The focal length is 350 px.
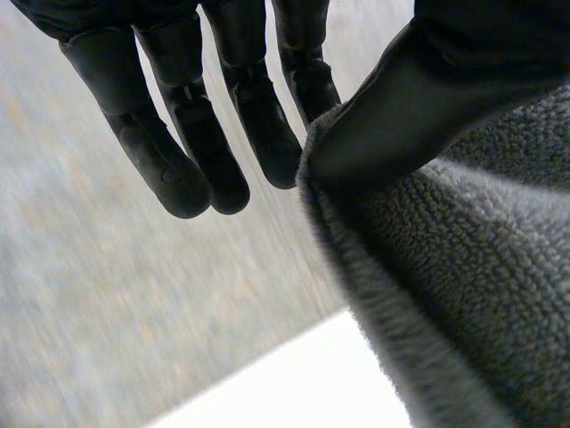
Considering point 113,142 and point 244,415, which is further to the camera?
point 113,142

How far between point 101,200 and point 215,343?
0.331 m

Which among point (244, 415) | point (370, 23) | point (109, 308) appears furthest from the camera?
point (370, 23)

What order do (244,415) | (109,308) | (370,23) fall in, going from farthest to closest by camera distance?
(370,23) > (109,308) > (244,415)

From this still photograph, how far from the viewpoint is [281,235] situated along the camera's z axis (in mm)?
696

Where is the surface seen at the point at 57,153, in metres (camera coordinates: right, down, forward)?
(-0.392, -0.108, 0.595)

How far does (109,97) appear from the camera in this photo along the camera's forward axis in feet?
0.387

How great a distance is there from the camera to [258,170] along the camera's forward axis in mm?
689

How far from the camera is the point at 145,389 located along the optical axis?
0.614 meters

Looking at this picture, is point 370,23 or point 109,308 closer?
point 109,308

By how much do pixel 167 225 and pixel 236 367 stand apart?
297 millimetres

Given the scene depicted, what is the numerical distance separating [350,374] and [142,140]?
477 mm

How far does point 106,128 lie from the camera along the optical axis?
2.027ft

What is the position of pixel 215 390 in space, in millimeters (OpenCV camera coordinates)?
(-126, 314, 627)

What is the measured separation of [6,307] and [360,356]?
0.576 meters

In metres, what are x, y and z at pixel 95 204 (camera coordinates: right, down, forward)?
(-0.332, -0.022, 0.608)

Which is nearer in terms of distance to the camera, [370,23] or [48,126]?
[48,126]

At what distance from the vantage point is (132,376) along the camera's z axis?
2.000 feet

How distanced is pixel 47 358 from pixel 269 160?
2.086 feet

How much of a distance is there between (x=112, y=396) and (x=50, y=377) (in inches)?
4.11

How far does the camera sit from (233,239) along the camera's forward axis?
67.0 centimetres

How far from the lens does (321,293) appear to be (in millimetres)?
712

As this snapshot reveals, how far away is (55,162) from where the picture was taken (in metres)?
0.594
